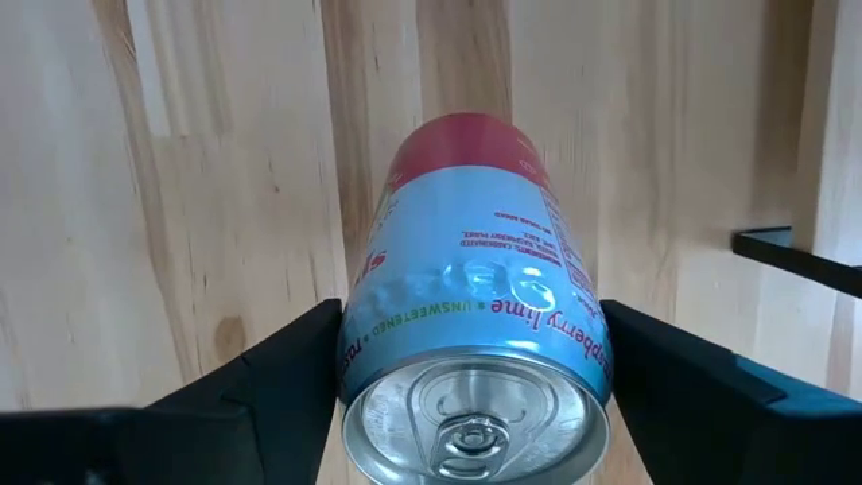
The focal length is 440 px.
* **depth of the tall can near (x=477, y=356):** 7.7 cm
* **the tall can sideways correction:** 0.4 cm to the left
